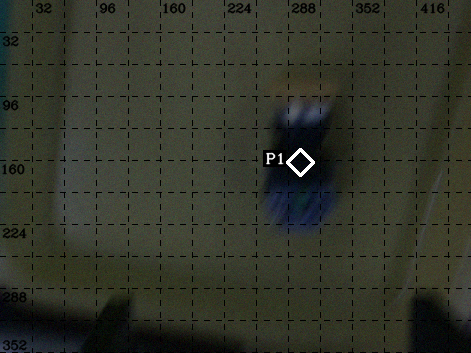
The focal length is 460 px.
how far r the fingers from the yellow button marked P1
~8.6cm
